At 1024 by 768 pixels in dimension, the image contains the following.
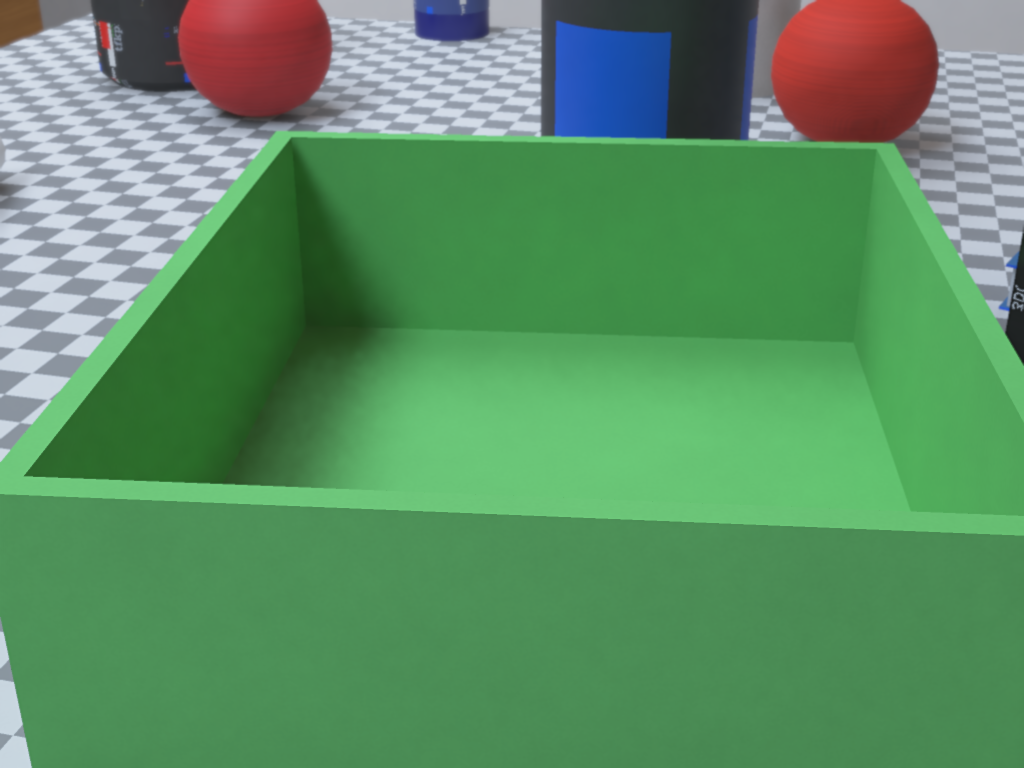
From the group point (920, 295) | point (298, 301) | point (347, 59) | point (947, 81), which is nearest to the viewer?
point (920, 295)

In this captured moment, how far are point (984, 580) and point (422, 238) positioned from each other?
227 mm

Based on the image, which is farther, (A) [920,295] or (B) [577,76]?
(B) [577,76]

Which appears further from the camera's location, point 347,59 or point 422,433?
point 347,59

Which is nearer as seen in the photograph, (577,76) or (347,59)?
(577,76)

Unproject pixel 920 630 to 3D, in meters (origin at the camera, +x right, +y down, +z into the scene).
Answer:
(0.063, 0.038, 0.210)

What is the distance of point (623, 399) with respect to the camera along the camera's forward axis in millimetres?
369

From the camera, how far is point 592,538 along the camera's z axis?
208 mm

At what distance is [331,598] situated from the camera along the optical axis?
217 mm

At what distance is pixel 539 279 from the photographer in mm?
400

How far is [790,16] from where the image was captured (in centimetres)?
65.5

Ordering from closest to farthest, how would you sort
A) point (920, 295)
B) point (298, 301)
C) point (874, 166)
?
point (920, 295) → point (874, 166) → point (298, 301)

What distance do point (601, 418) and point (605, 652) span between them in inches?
5.76

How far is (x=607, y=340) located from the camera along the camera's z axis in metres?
0.403

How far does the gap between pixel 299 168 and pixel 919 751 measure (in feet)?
0.802

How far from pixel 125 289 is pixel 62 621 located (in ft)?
0.789

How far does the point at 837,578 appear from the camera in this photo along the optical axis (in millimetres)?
207

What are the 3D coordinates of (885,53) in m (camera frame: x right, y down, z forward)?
(0.149, -0.132, 0.544)

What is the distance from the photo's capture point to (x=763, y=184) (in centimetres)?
38.2

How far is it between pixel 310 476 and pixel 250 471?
0.015m

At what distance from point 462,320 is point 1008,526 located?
0.744ft

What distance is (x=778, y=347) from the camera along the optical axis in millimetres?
398

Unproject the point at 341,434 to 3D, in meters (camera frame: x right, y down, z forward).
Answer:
(-0.044, 0.013, 0.352)
